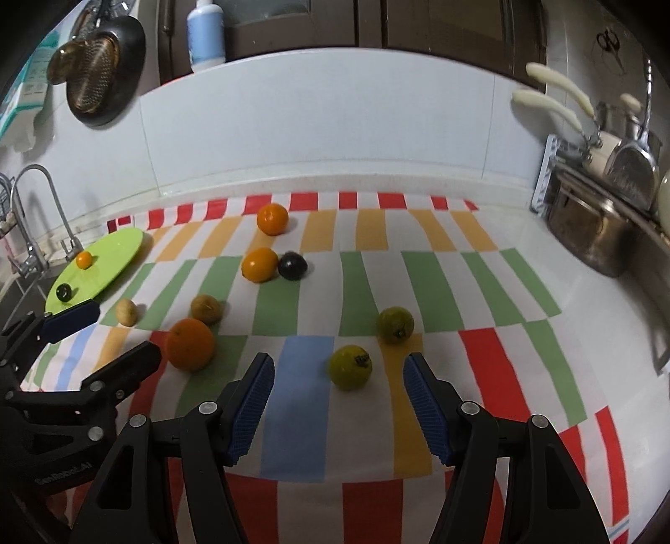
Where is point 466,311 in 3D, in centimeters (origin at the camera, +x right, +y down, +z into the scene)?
(11.5, 2.1, 21.3)

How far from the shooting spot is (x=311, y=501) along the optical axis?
0.107 metres

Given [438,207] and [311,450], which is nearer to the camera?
[311,450]

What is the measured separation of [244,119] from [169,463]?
1.385 ft

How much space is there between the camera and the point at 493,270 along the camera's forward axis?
0.833ft

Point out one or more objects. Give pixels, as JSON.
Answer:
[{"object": "faucet", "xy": [32, 263]}]

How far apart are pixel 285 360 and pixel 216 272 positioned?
0.144m

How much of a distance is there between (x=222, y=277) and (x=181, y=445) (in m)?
0.226

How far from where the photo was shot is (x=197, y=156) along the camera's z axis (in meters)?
0.340

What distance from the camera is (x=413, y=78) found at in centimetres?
27.4

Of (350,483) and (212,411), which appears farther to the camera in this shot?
(350,483)

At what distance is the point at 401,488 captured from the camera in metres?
0.111

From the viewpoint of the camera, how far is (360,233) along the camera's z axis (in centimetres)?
31.2

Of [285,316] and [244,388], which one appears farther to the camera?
[285,316]

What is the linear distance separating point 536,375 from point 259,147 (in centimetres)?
44.6

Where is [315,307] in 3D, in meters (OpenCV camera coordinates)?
(-0.020, 0.016, 0.222)

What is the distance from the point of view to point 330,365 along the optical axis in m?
0.162

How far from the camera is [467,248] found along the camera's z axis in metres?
0.288
